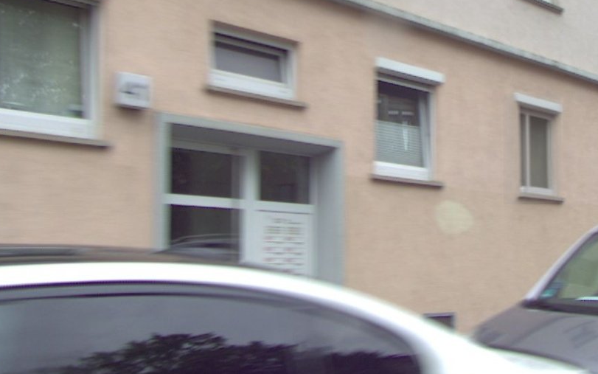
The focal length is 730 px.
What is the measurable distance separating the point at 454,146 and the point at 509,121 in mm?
1215

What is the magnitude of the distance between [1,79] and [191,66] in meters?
1.63

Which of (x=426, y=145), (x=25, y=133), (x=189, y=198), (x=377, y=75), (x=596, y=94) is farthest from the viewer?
(x=596, y=94)

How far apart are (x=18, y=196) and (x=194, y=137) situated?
1843 millimetres

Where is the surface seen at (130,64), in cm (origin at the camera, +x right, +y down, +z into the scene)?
(-148, -103, 671)

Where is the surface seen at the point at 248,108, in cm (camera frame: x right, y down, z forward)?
(-48, -74, 741)

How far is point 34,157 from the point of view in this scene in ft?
20.2

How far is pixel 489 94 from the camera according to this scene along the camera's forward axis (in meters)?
9.64

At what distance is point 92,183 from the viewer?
253 inches

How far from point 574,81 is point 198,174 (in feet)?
19.3

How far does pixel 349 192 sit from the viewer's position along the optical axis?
26.5 feet

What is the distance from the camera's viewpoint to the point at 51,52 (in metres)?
6.68

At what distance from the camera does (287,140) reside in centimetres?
768

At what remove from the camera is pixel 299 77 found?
7846 millimetres

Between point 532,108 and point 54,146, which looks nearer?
point 54,146

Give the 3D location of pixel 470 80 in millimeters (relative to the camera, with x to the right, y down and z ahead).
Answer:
(2225, -1316, 9421)

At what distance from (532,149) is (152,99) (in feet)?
19.3

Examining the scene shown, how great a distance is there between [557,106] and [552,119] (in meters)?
0.23

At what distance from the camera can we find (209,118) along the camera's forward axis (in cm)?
701

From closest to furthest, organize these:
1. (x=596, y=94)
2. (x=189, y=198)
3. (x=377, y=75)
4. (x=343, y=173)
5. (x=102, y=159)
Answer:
(x=102, y=159) < (x=189, y=198) < (x=343, y=173) < (x=377, y=75) < (x=596, y=94)

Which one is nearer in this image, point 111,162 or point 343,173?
point 111,162

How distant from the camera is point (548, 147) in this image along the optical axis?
10.6 meters

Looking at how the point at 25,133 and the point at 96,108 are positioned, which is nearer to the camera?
the point at 25,133
